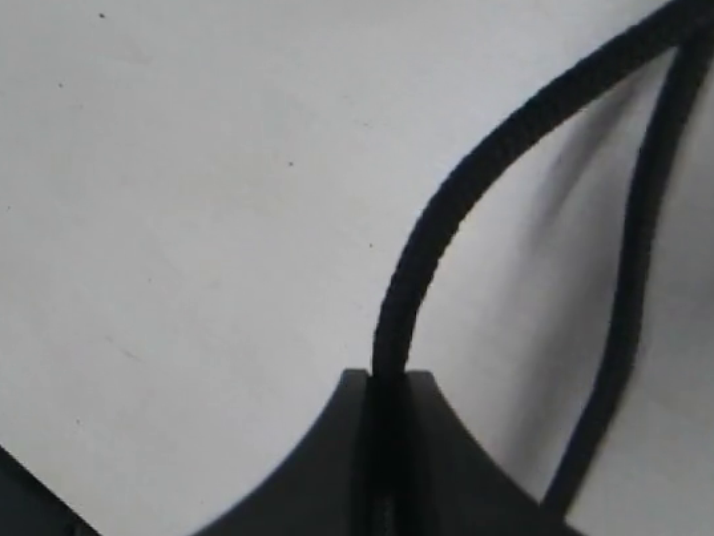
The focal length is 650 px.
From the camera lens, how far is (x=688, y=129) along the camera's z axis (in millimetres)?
130

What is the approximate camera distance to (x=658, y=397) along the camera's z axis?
15.0cm

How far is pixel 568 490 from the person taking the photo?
16.8 centimetres

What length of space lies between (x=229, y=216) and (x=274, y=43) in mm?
53

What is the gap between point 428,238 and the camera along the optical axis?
0.338 feet

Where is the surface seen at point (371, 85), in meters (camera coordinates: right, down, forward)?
(0.004, -0.045, 0.160)

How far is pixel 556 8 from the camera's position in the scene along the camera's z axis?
0.135 m

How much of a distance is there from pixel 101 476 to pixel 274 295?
0.447 feet

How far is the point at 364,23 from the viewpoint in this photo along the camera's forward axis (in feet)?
0.511

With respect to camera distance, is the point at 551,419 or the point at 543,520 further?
the point at 551,419

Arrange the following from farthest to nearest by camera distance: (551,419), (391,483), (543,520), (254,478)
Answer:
(254,478) > (551,419) > (391,483) > (543,520)

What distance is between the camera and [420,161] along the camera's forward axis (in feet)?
0.524

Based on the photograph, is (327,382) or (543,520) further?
(327,382)

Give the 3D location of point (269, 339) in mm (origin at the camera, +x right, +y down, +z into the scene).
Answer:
(-27, 22, 203)

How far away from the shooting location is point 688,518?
0.156 meters

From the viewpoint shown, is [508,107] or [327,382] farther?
[327,382]

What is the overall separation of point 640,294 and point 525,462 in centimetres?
5.6

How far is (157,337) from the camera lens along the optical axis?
0.229 metres

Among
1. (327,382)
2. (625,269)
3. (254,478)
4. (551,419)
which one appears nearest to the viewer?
(625,269)

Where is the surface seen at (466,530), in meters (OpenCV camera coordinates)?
(0.011, 0.027, 0.068)

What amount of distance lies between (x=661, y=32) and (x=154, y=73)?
13.9 cm

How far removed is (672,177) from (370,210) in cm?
7.2

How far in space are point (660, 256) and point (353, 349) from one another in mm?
86
